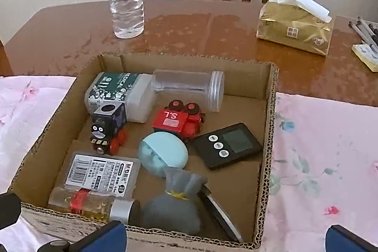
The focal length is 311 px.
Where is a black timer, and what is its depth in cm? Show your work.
Position in the image: (229, 144)
Endpoints: (197, 155), (255, 137)
Span in pixels = √((255 − 197)² + (155 − 137)²) = 61 px
Physical span ≈ 7.2 cm
Depth = focal length × physical span / span in pixels = 311 × 7.2 / 61 = 36.7 cm
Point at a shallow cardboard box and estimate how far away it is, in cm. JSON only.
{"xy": [267, 135], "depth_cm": 31.4}
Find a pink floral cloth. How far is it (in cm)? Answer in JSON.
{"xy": [337, 168], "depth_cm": 37.0}
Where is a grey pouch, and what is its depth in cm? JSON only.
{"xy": [173, 208], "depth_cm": 27.9}
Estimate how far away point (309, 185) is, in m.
0.355
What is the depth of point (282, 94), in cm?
44.6
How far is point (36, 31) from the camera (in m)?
0.574
